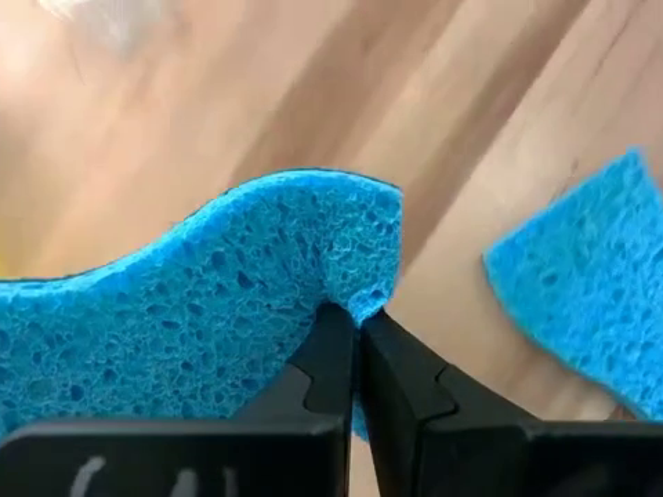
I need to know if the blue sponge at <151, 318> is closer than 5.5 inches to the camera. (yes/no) Yes.
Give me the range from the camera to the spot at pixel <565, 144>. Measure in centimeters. 17.7
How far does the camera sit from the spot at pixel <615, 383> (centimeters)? 14.6
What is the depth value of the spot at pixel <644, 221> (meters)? 0.153
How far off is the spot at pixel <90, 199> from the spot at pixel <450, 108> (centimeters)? 16.9
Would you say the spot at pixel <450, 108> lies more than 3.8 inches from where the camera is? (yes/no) Yes.
